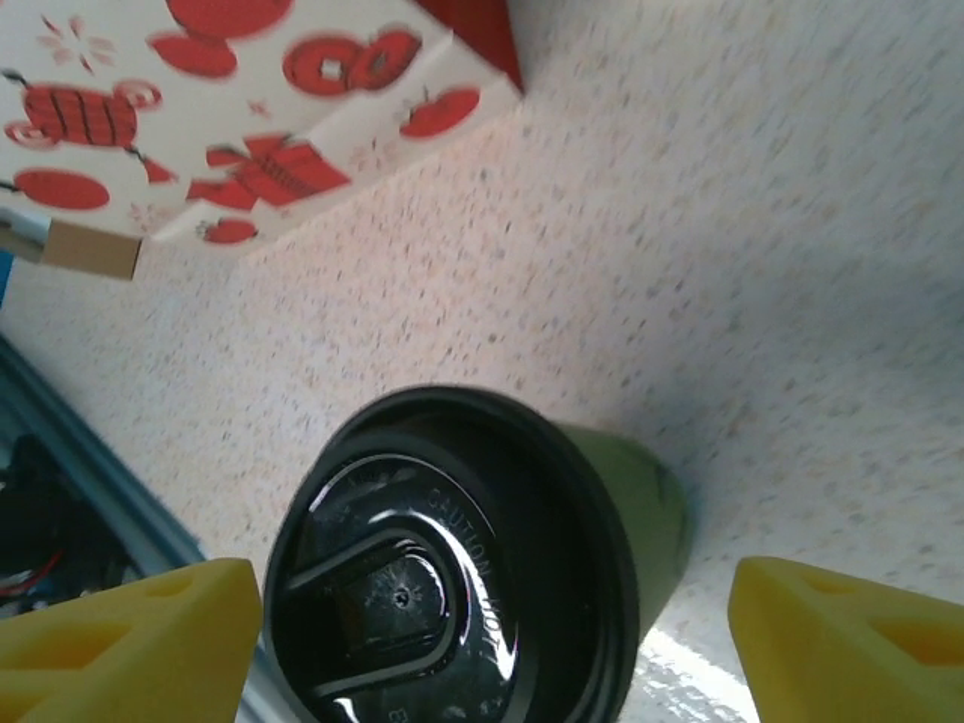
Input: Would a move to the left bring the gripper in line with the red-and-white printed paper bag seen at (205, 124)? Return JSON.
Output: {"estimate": true}
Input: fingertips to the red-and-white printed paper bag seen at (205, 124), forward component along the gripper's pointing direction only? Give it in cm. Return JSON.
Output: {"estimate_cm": 18.4}
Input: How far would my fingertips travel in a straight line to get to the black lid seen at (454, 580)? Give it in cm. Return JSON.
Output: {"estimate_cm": 1.9}
